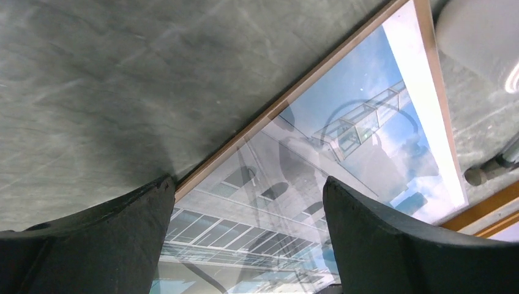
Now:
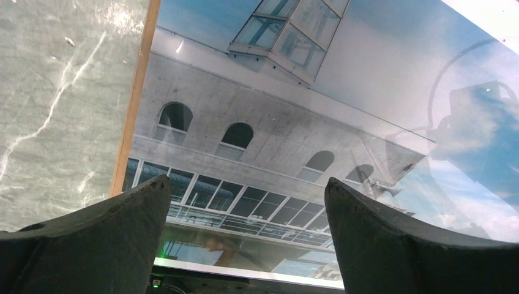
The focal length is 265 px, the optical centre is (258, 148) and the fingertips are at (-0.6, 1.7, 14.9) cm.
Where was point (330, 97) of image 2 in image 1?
[345, 169]
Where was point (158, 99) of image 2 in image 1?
[238, 163]
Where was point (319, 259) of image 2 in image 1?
[267, 277]
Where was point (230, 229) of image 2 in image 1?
[215, 262]
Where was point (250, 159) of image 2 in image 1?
[271, 207]
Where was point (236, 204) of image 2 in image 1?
[235, 241]
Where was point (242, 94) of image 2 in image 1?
[298, 163]
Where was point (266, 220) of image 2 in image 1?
[249, 251]
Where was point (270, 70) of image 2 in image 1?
[325, 151]
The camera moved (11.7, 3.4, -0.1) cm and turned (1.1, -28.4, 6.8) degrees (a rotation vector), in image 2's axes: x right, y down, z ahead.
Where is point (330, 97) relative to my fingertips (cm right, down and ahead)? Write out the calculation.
In image 1: (345, 169)
Lens distortion: small
Corrected for the turn = (345, 169) rotated by (-1.1, 28.4, -6.8) degrees = (542, 159)
Disparity in x = 542 − 330 = 212 px
Pixels from centre = 542 − 258 = 284 px
Depth = (focal length × move right − pixels from centre × move ahead) ÷ disparity = (265 × 11.7 − 284 × (-0.1)) ÷ 212 = (3100.5 − (-28.4)) ÷ 212 = 3128.9 ÷ 212 = 14.8 cm
Right of the camera = (x − centre x) × depth ÷ focal length = (330 − 258) × 14.8 ÷ 265 = 4.0 cm
Down from the camera = (y − centre y) × depth ÷ focal length = (97 − 148) × 14.8 ÷ 265 = -2.8 cm
From the fingertips = (right, down, depth) − fingertips = (4.0, -2.8, 14.8) − (-0.6, 1.7, 14.9) = (4.6, -4.5, -0.1) cm
Between the fingers? no
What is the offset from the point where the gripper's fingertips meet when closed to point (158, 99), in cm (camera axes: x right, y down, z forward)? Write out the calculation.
In image 1: (238, 163)
Lens distortion: small
Corrected for the turn = (238, 163) rotated by (-1.1, 28.4, -6.8) degrees = (379, 164)
Disparity in x = 379 − 158 = 221 px
Pixels from centre = 379 − 258 = 121 px
Depth = (focal length × move right − pixels from centre × move ahead) ÷ disparity = (265 × 11.7 − 121 × (-0.1)) ÷ 221 = (3100.5 − (-12.1)) ÷ 221 = 3112.6 ÷ 221 = 14.1 cm
Right of the camera = (x − centre x) × depth ÷ focal length = (158 − 258) × 14.1 ÷ 265 = -5.3 cm
Down from the camera = (y − centre y) × depth ÷ focal length = (99 − 148) × 14.1 ÷ 265 = -2.6 cm
From the fingertips = (right, down, depth) − fingertips = (-5.3, -2.6, 14.1) − (-0.6, 1.7, 14.9) = (-4.7, -4.3, -0.8) cm
Between the fingers? no
